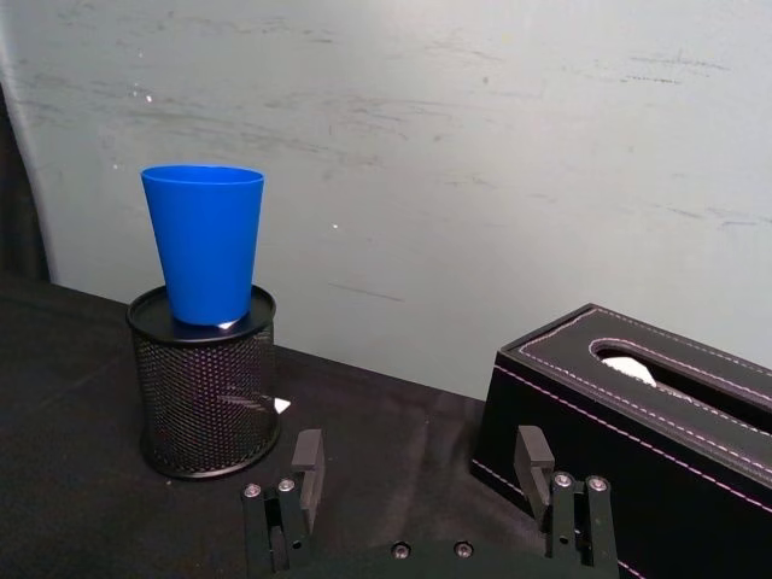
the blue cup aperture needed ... 5cm
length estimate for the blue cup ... 9cm
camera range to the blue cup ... 23cm
